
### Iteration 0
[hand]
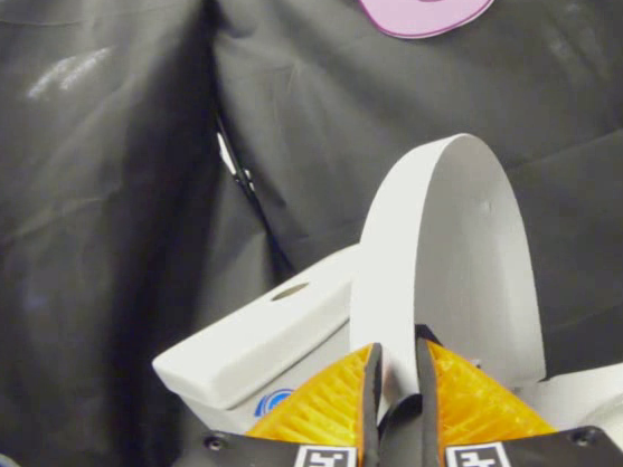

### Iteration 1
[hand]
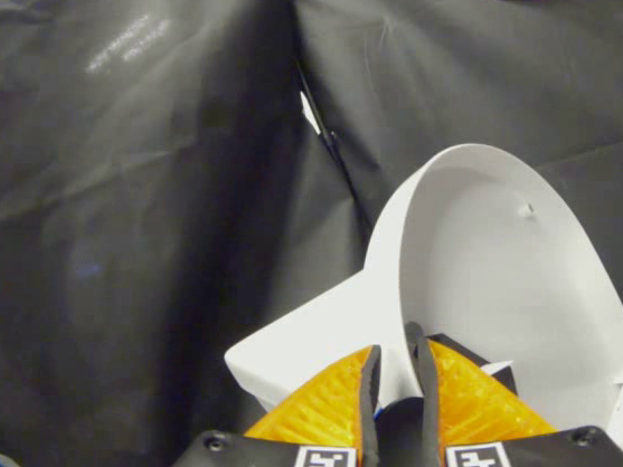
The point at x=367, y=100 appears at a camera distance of 23.1 inches.
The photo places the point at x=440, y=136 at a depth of 21.4 inches.
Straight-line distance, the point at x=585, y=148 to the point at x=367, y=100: 14.8 inches.
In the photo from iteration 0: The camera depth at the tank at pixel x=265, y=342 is 9.7 inches.
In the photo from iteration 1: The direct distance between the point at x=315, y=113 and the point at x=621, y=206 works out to 22.2 inches.
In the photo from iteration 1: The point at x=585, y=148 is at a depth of 16.7 inches.
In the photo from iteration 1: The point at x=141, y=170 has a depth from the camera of 14.6 inches.
